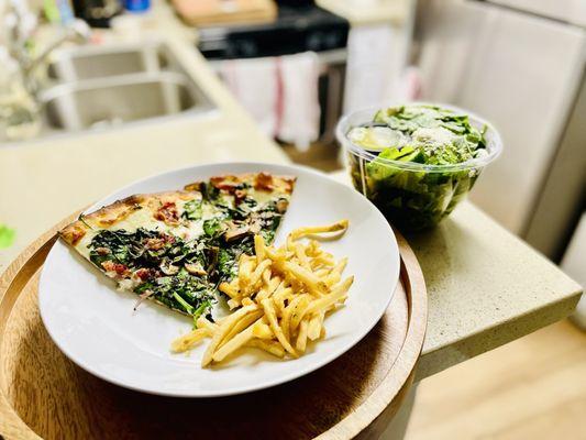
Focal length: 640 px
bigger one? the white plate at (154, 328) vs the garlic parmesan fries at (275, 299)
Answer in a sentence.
The white plate wins.
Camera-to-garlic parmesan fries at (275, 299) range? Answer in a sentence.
I'd say 47.4 centimeters.
